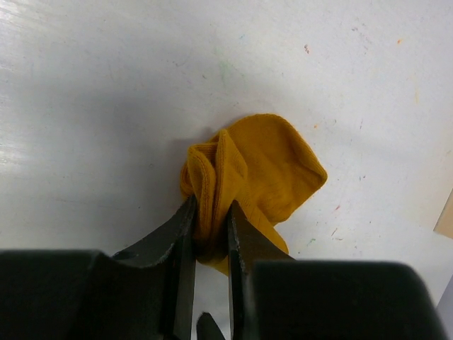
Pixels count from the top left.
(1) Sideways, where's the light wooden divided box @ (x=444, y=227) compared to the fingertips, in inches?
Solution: Right 13 inches.
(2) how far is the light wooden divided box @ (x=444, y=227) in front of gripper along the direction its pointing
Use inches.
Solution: Approx. 5 inches.
